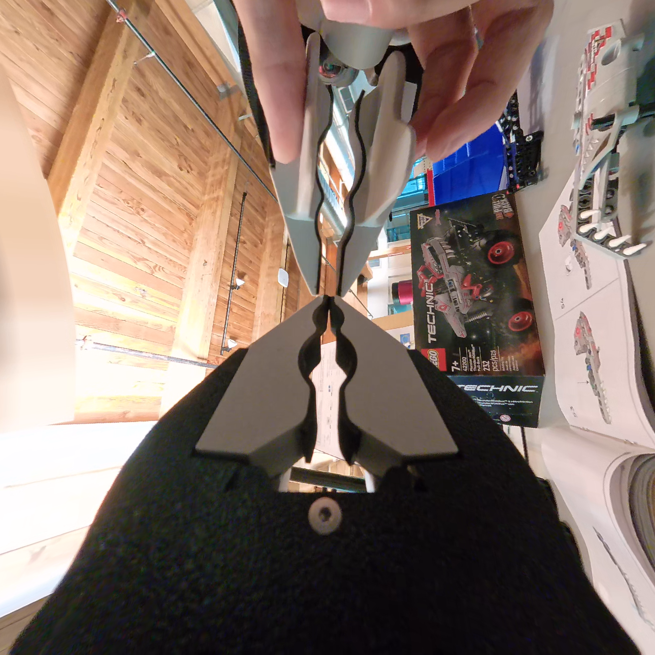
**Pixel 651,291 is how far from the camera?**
roughly 14.5 cm

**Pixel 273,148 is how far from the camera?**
roughly 11.9 cm

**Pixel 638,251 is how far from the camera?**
roughly 15.1 cm

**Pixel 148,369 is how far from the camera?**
roughly 263.7 cm

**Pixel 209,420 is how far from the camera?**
roughly 7.2 cm

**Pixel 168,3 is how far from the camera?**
roughly 295.5 cm

